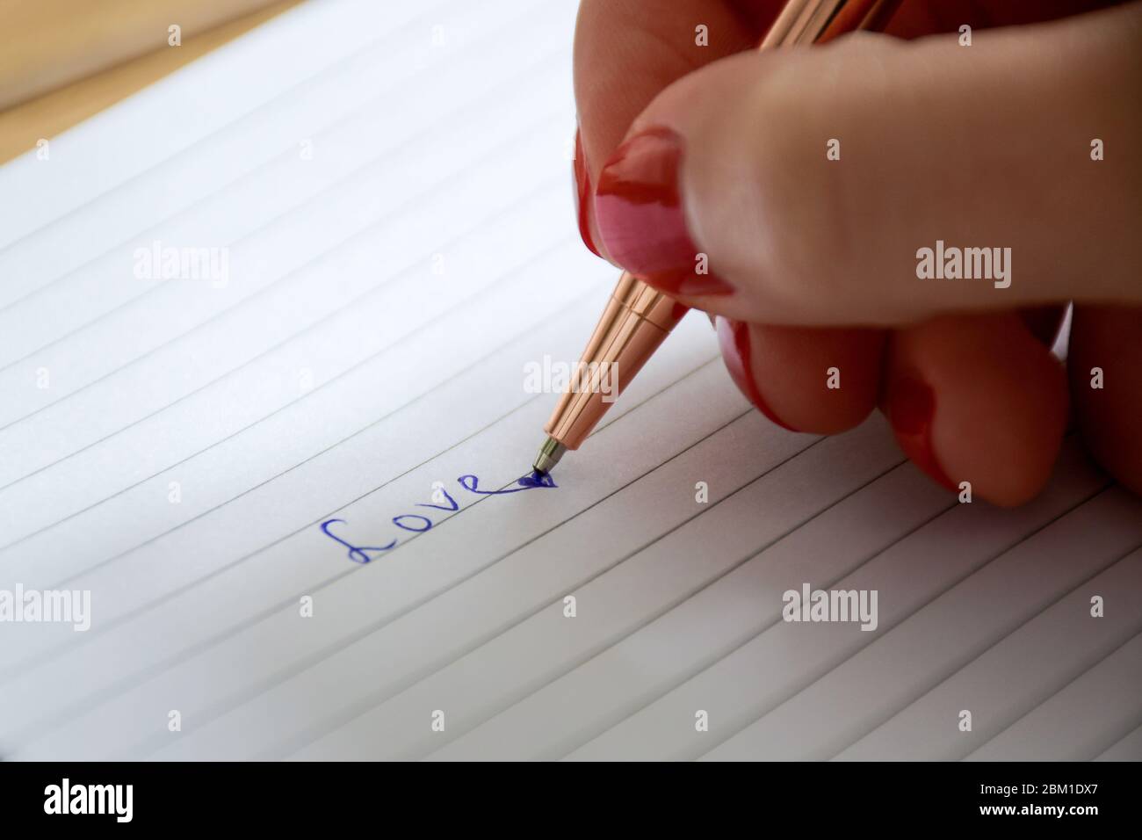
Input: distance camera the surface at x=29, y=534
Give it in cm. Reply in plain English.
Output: 21.8 cm.
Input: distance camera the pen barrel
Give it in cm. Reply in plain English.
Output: 22.7 cm.
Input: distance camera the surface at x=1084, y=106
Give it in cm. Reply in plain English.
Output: 17.5 cm.
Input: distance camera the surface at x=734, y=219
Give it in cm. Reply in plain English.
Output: 19.0 cm.
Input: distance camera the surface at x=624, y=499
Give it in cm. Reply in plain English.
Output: 22.2 cm.
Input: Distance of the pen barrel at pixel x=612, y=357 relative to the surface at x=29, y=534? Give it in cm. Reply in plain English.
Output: Around 7.6 cm.
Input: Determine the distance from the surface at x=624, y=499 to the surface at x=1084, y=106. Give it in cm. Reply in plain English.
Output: Somewhere around 7.7 cm.
